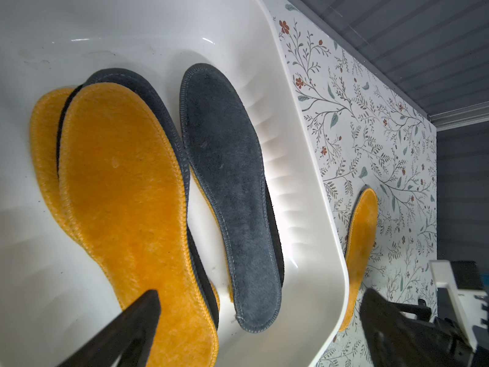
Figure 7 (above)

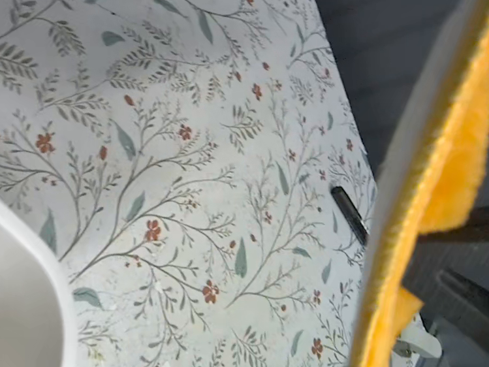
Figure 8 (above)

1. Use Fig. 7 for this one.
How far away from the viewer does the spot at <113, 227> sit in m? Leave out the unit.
0.15
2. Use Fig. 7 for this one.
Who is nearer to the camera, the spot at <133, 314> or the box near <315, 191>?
spot at <133, 314>
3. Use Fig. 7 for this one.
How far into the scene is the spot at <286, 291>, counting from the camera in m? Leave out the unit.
0.27
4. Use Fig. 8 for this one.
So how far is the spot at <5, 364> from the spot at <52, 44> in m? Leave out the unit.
0.19
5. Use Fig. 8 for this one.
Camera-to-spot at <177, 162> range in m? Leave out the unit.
0.36
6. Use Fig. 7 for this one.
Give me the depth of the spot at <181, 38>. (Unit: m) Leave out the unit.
0.22
